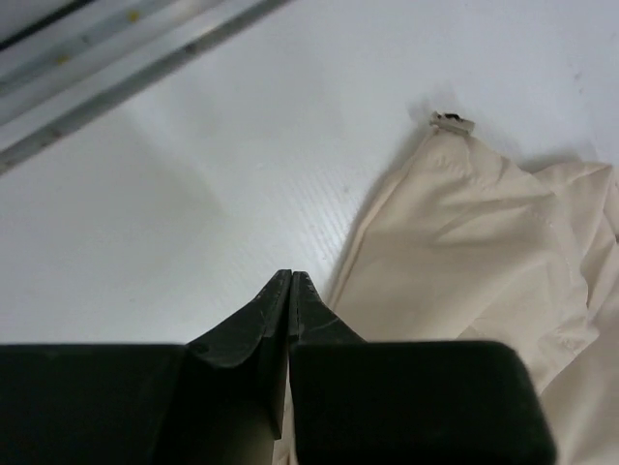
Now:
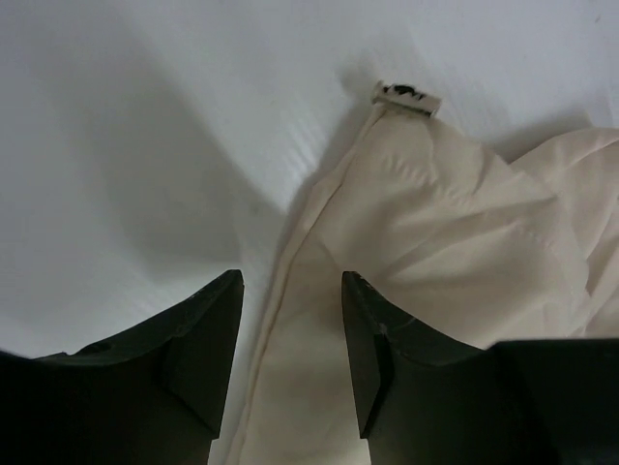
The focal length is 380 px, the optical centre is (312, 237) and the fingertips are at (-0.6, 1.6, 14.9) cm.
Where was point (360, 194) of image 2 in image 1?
[419, 183]
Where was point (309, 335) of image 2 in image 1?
[379, 275]
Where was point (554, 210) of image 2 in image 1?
[553, 202]
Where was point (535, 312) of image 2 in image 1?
[540, 266]
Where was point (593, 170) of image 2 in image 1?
[583, 191]
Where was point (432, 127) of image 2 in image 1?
[469, 140]
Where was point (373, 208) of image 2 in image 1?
[427, 192]
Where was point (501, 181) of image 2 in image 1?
[515, 177]
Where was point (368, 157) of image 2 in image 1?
[425, 158]
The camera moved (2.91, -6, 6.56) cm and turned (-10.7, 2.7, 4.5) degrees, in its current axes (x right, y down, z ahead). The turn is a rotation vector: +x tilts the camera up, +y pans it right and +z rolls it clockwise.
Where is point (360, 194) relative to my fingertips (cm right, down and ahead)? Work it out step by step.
In image 1: (419, 183)
Lens distortion: small
Corrected for the turn = (419, 183) rotated by (10.7, -2.7, -4.5) degrees = (397, 101)
Parallax in y = 101 - 194 = -93 px
Pixels from centre = 101 - 237 = -136 px
Depth = (focal length × move down - pixels from centre × move ahead) / parallax = (380 × (-6) - (-136) × 6.56) / (-93) = (-2280 - (-892.16)) / (-93) = -1387.84 / (-93) = 14.9 cm
Right of the camera = (x - centre x) × depth / focal length = (360 - 312) × 14.9 / 380 = 1.9 cm
Down from the camera = (y - centre y) × depth / focal length = (194 - 237) × 14.9 / 380 = -1.7 cm
From the fingertips = (right, down, depth) - fingertips = (1.9, -1.7, 14.9) - (-0.6, 1.6, 14.9) = (2.5, -3.3, 0.0) cm
Between the fingers? no
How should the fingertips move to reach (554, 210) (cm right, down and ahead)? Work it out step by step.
In image 1: (553, 202)
Lens distortion: small
Corrected for the turn = (553, 202) rotated by (10.7, -2.7, -4.5) degrees = (531, 112)
Parallax in y = 112 - 210 = -98 px
Pixels from centre = 112 - 237 = -125 px
Depth = (focal length × move down - pixels from centre × move ahead) / parallax = (380 × (-6) - (-125) × 6.56) / (-98) = (-2280 - (-820)) / (-98) = -1460 / (-98) = 14.9 cm
Right of the camera = (x - centre x) × depth / focal length = (554 - 312) × 14.9 / 380 = 9.5 cm
Down from the camera = (y - centre y) × depth / focal length = (210 - 237) × 14.9 / 380 = -1.1 cm
From the fingertips = (right, down, depth) - fingertips = (9.5, -1.1, 14.9) - (-0.6, 1.6, 14.9) = (10.1, -2.7, 0.0) cm
Between the fingers? no
